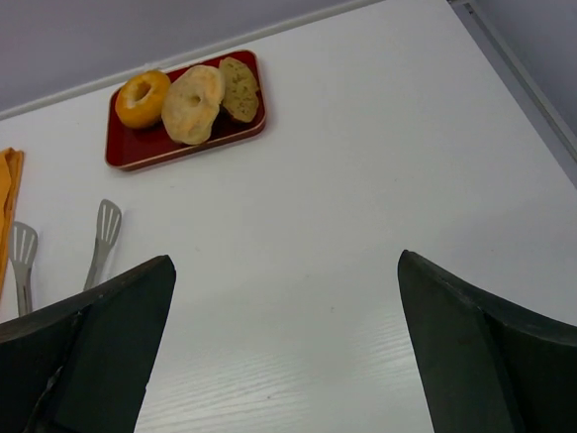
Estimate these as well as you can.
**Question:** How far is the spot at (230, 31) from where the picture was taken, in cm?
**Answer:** 64.7 centimeters

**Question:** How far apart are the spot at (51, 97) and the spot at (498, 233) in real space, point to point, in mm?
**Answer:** 708 millimeters

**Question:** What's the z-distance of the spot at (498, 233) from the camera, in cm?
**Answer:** 39.7 centimeters

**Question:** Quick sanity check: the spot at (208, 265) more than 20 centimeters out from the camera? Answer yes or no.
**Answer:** Yes

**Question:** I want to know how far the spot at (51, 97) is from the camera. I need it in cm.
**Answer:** 66.5 centimeters

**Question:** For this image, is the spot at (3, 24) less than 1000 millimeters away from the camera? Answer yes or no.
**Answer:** Yes

